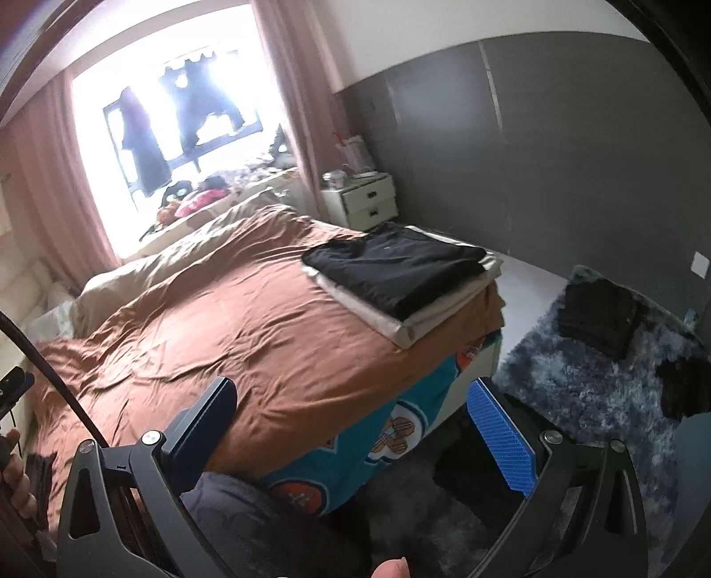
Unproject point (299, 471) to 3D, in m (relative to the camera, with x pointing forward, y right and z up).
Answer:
(0.421, -0.095, -0.312)

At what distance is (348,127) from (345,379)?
7.064 feet

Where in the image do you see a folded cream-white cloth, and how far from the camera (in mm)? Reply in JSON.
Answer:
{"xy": [427, 320], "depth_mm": 479}

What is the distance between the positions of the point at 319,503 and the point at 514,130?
1624 millimetres

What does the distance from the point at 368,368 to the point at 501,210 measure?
136.3cm

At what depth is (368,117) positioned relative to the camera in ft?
5.93

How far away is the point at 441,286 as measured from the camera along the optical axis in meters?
0.49

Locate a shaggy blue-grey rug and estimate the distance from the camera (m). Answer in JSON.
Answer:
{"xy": [578, 391], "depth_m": 0.599}

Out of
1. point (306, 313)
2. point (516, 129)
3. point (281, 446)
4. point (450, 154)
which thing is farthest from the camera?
point (450, 154)

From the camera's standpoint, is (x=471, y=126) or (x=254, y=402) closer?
(x=254, y=402)

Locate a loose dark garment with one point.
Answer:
(598,318)

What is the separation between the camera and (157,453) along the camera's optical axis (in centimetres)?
6.7

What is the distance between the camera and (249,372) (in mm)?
515

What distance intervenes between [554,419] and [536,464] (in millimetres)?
783

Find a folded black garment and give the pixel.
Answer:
[396, 271]

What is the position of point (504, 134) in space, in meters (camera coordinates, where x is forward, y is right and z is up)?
(1.067, 0.772, 0.836)

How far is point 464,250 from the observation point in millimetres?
568

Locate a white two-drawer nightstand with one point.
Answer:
[365, 202]

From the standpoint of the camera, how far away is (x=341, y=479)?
47.4 centimetres

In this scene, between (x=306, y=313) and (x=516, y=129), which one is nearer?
(x=306, y=313)

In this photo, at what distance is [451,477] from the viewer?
573 millimetres

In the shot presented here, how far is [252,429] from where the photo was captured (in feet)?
1.31
